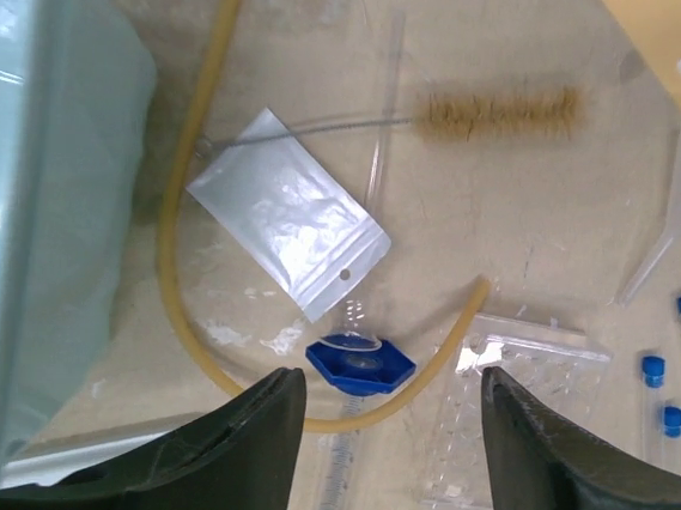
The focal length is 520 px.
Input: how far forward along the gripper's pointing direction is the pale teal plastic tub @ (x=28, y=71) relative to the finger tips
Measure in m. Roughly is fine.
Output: approx. 0.03 m
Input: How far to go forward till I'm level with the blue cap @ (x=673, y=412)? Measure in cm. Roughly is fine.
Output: approx. 8 cm
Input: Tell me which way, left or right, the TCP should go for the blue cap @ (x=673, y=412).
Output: right
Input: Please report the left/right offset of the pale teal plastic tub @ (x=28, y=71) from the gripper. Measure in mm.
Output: 82 mm left
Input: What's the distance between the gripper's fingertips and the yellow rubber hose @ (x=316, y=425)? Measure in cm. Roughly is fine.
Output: approx. 17 cm
